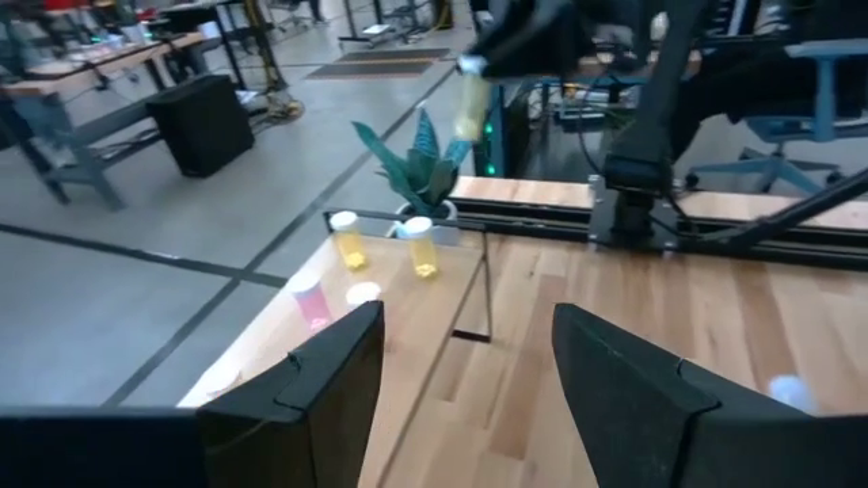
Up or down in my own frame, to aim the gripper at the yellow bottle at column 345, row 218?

To aim directly at the yellow bottle at column 345, row 218, the end effector must shift, in its own frame, down.

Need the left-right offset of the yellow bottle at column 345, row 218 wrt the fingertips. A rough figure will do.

For the yellow bottle at column 345, row 218: 11 cm to the left.

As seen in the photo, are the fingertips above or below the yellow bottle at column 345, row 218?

In the photo, the fingertips are below the yellow bottle at column 345, row 218.

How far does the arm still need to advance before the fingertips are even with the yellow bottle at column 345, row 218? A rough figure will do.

35 cm ahead.

